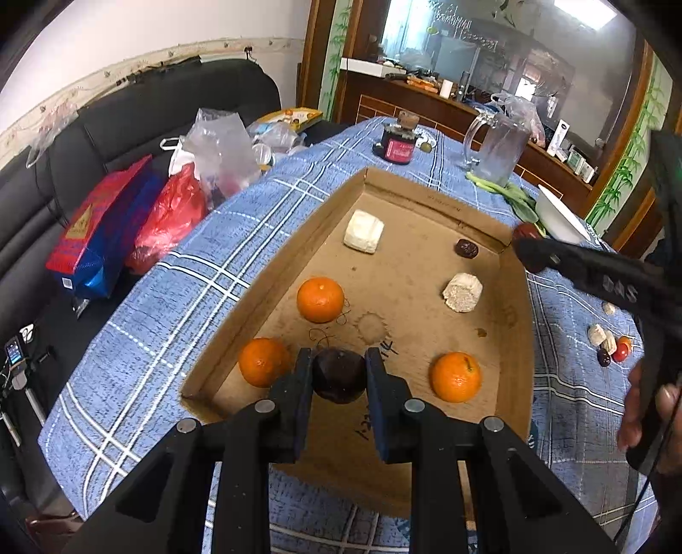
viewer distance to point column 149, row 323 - 0.152 meters
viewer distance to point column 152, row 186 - 0.481 meters
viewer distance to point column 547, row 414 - 0.161 meters
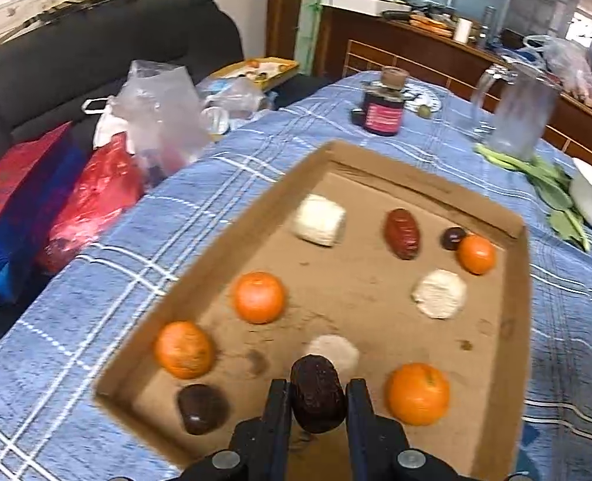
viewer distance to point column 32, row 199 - 0.503 meters
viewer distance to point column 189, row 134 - 0.732 meters
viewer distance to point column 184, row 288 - 0.205 meters
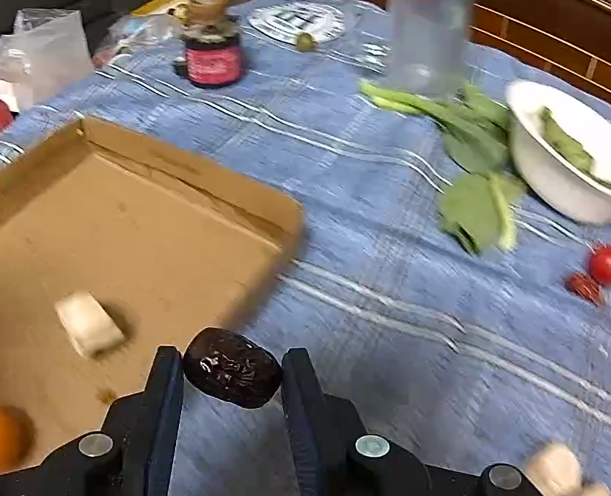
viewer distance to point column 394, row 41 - 0.377 meters
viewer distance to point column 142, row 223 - 0.281 meters
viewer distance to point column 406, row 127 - 0.372 meters
